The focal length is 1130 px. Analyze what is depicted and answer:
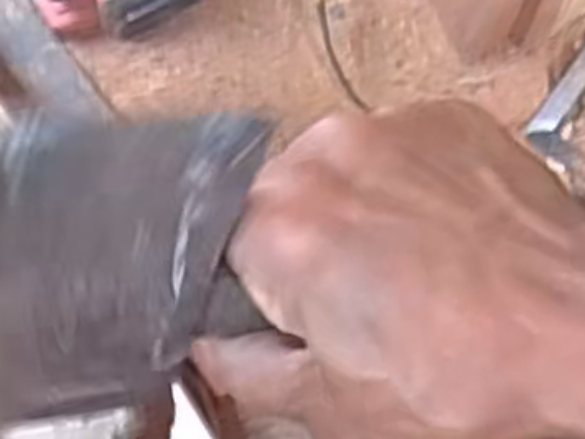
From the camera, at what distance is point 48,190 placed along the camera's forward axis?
24.4 cm

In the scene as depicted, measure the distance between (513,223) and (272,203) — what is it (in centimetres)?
6.1

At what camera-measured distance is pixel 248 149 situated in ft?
0.826

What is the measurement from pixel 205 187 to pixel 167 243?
0.020 metres

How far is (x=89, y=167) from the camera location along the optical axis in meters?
0.244

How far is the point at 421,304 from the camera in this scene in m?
0.271

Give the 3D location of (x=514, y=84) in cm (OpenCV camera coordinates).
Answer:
(25.5, -15.3, 128.1)

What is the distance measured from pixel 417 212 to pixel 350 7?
1.082 metres

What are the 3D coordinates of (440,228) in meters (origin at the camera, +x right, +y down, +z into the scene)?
(0.037, 0.002, 0.276)

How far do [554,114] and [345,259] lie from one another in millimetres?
1026

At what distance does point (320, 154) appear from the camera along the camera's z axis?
28.6cm

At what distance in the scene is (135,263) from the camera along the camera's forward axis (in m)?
0.269

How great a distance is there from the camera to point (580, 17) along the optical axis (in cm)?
128.4

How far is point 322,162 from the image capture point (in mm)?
284

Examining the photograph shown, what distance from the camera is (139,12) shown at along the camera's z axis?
1326 millimetres

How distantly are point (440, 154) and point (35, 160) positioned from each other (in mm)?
106

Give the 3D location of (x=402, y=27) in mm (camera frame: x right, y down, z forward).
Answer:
(129, -223, 1315)
